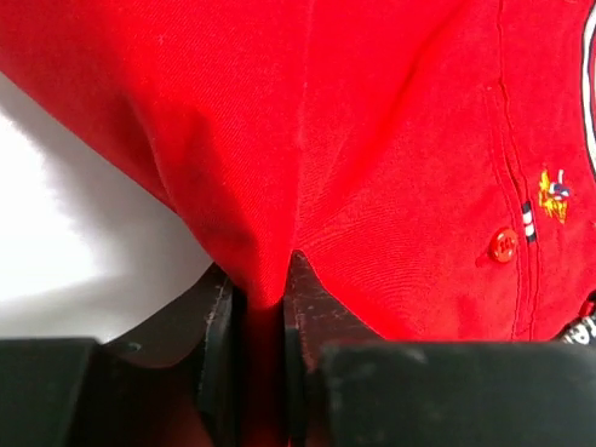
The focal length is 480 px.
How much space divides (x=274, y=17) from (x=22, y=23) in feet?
0.20

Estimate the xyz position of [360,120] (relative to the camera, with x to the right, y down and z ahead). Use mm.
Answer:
(21, -35, 158)

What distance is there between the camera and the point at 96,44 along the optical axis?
10.1 centimetres

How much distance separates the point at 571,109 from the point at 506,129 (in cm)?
5.6

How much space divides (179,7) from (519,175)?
16.8 centimetres

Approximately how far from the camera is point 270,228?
11.1 cm

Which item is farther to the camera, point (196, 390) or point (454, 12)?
point (454, 12)

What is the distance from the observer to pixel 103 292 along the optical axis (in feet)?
0.48

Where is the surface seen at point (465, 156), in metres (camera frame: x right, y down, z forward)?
(0.067, -0.027, 0.190)

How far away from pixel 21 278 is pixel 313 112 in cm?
9.8

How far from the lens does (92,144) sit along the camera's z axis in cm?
11.7

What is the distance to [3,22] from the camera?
101 millimetres

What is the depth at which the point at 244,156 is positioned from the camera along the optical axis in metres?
0.11

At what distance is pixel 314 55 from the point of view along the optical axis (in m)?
0.14

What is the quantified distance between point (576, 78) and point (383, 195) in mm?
141

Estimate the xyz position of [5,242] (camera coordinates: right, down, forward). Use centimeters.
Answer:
(-8.1, 0.5, 12.8)

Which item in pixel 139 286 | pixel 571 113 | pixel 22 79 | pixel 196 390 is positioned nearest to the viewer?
pixel 196 390

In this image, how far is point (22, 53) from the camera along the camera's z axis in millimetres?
104

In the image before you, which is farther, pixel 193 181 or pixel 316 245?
pixel 316 245

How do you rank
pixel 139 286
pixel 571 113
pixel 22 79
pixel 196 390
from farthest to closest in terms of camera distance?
pixel 571 113
pixel 139 286
pixel 22 79
pixel 196 390

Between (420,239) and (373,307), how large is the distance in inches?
1.26

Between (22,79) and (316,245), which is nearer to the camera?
(22,79)

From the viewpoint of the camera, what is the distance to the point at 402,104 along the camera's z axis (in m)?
0.17
